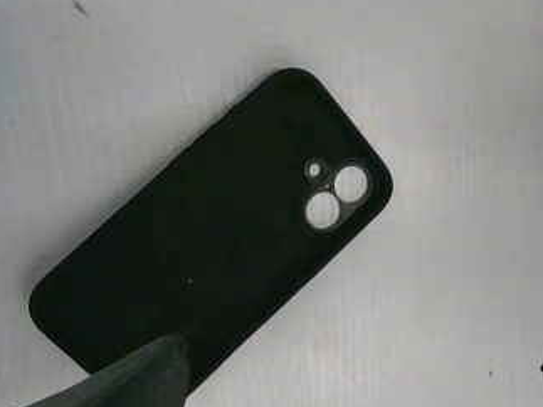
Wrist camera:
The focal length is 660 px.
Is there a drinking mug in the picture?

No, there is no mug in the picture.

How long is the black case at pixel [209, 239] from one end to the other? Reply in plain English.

Maybe 6.0 inches.

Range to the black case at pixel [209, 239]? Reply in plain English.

That's 10.9 inches.

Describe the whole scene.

A dark phone case lies diagonally on a pale surface, with its camera cutouts toward the right. A dark, pointed gripper finger reaches in from the bottom left and overlaps the case. A few small dark marks can be seen on the surface around it.

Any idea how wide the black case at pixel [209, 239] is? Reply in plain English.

Around 3.0 inches, I'd say.

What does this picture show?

It shows a dark phone case on a whitish surface, with part of a gripper at the lower edge.

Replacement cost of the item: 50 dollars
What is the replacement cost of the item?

The replacement cost is 50 dollars.

